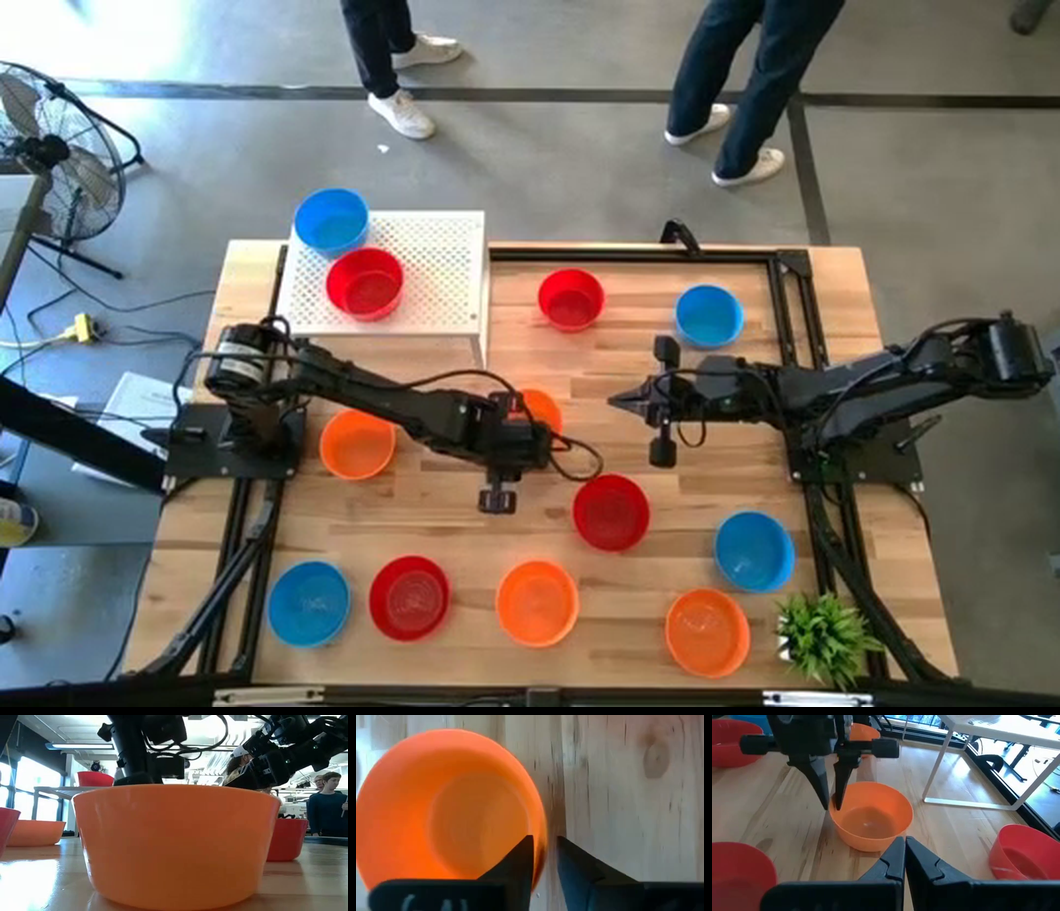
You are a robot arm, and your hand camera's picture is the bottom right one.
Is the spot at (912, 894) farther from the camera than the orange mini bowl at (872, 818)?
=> No.
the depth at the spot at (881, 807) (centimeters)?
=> 30.3 centimeters.
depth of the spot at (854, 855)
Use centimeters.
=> 24.1 centimeters.
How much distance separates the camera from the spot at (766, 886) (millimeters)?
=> 182 millimeters.
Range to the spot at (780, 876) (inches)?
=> 8.0 inches.
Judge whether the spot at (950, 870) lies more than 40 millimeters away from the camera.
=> Yes.
